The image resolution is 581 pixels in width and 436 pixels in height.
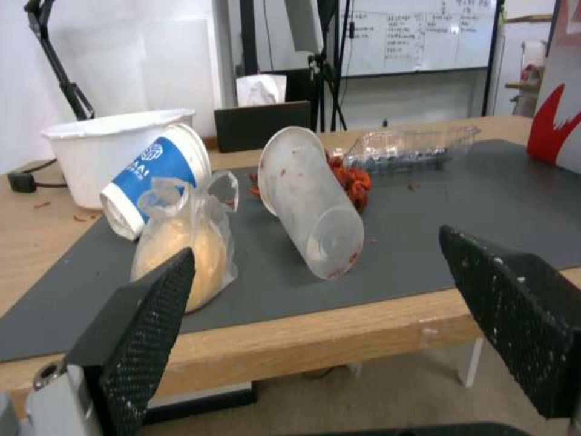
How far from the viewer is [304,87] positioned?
244.5cm

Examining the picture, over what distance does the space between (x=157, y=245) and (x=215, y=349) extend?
0.078 meters

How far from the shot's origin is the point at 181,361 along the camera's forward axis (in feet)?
0.672

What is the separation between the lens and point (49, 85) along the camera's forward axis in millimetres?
713

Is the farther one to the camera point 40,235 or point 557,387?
point 40,235

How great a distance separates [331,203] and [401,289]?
0.267 ft

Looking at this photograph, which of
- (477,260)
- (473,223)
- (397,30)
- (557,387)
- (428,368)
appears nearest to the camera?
(557,387)

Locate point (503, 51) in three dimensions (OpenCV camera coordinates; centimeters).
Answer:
(193.7, -114.8, 264.8)

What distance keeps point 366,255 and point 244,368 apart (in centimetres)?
15.2

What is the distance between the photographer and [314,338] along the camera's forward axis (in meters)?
0.214

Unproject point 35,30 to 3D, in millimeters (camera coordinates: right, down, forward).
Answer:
(-540, -304, 625)

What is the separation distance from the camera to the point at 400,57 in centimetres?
250.0

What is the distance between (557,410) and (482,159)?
0.562 meters

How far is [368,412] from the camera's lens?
1.073 meters

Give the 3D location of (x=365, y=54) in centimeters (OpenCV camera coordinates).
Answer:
(63.5, -103.1, 244.0)

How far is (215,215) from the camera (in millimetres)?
260

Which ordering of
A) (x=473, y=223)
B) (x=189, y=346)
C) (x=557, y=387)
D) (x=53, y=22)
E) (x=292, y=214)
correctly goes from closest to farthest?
(x=557, y=387)
(x=189, y=346)
(x=292, y=214)
(x=473, y=223)
(x=53, y=22)

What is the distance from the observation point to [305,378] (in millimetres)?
1205

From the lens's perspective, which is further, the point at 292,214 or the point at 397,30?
the point at 397,30

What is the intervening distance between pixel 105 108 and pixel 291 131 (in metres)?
0.633

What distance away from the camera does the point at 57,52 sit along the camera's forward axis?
0.701 m

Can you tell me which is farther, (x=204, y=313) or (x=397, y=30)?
(x=397, y=30)

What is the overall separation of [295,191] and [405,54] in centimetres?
263.5
